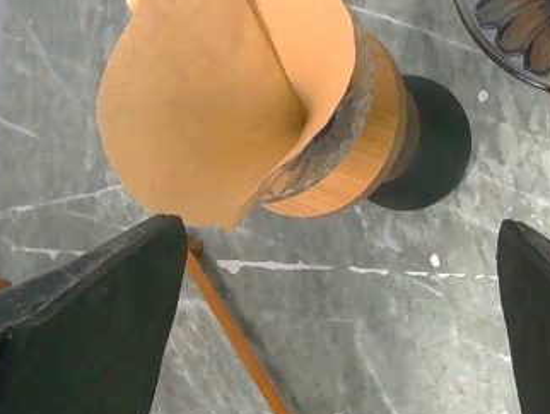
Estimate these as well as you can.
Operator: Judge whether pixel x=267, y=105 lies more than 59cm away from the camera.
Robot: No
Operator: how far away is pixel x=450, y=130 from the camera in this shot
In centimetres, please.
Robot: 40.5cm
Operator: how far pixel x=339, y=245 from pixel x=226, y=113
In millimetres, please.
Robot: 205mm
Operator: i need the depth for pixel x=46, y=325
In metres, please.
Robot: 0.097m
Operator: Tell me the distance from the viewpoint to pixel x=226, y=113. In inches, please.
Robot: 11.5in
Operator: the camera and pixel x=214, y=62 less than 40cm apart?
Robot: Yes
